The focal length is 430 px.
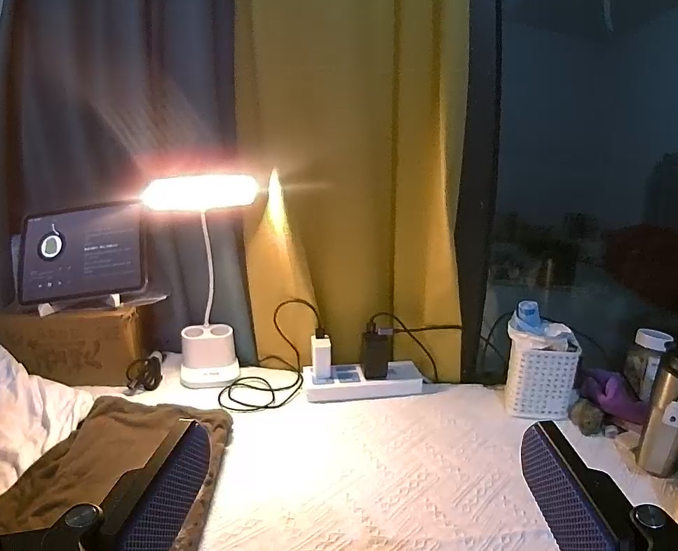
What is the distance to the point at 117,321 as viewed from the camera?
615 mm

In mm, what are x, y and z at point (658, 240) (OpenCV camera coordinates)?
(570, -76, 627)

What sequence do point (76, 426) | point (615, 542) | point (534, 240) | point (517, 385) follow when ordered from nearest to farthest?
1. point (615, 542)
2. point (76, 426)
3. point (517, 385)
4. point (534, 240)

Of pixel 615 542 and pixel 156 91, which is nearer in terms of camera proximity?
pixel 615 542

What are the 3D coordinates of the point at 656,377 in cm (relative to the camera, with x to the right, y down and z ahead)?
(38.8, 11.8, 41.6)

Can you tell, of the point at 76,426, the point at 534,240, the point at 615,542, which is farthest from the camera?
the point at 534,240

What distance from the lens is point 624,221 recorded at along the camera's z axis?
0.640 metres

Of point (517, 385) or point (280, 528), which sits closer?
point (280, 528)

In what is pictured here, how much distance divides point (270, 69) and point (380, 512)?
22.00 inches

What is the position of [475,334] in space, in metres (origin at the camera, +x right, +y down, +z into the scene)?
(0.216, 0.091, 0.658)

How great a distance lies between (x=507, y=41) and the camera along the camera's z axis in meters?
0.552

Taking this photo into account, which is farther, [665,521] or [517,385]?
[517,385]

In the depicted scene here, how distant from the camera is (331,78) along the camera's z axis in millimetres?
550

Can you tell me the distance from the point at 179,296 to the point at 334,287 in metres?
0.273

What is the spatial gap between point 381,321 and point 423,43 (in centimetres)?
42.5

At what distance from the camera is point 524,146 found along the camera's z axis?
2.003ft

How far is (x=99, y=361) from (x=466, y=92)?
675 mm

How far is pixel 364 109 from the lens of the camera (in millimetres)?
578

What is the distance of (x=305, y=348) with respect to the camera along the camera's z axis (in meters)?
0.710

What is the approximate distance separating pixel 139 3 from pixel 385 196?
50.3cm

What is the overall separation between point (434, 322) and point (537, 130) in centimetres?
34.7

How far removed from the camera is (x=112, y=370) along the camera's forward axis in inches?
24.98

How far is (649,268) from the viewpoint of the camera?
640mm
